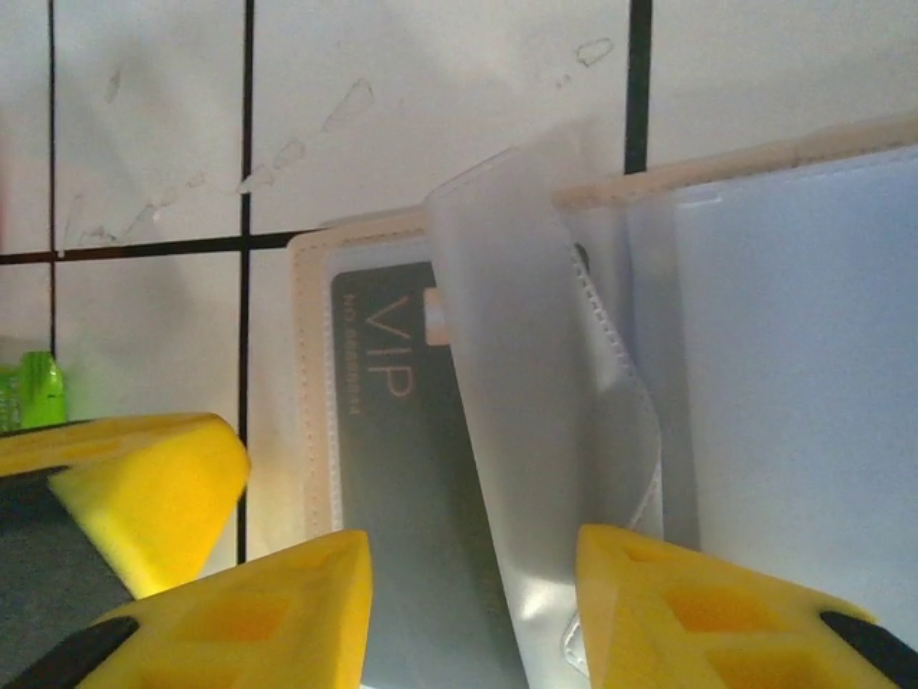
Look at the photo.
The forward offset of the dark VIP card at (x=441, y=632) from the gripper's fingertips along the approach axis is 0.7 centimetres.
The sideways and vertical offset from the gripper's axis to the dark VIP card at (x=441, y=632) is 0.6 centimetres to the left and 2.8 centimetres down.
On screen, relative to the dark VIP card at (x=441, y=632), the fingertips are higher.
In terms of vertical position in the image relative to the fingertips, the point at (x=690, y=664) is further down.
